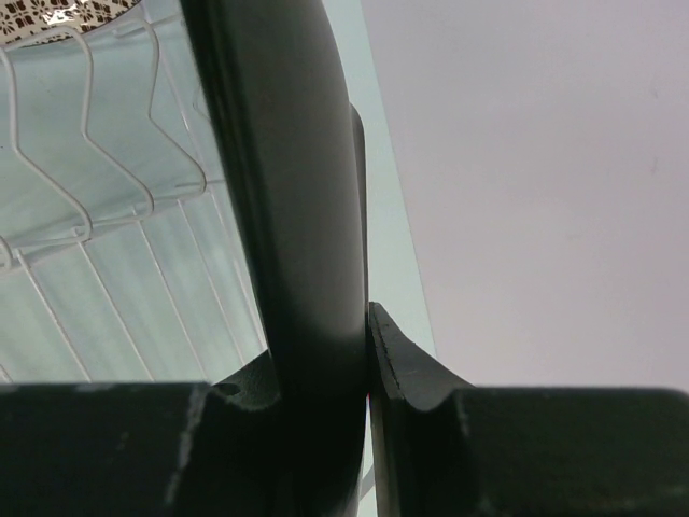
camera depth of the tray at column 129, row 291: 26.6 cm
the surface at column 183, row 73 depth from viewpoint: 26.7 cm
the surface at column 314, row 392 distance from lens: 8.1 cm
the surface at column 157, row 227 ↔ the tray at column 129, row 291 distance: 4.4 cm
